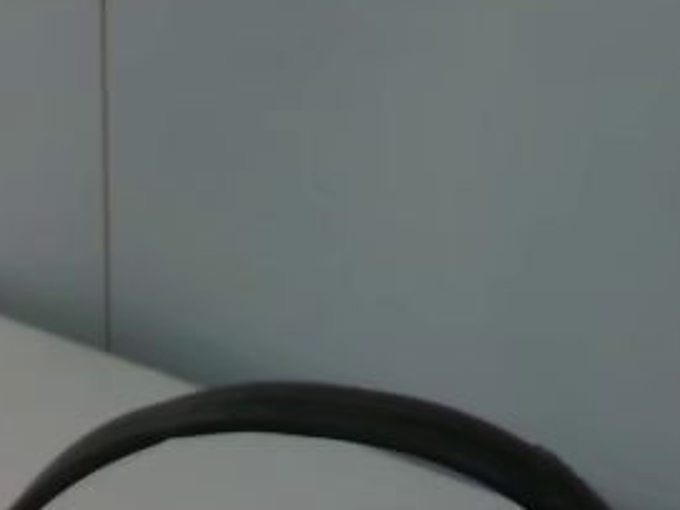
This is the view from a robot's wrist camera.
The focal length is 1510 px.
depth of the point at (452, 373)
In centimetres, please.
approx. 56.3 centimeters
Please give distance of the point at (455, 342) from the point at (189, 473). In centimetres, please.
approx. 10.5 centimeters
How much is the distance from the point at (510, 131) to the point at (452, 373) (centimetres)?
approx. 9.7 centimeters
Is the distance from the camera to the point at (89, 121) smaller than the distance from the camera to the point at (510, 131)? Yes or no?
no
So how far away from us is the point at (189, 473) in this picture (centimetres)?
approx. 54.7 centimeters
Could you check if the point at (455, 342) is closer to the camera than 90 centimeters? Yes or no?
yes
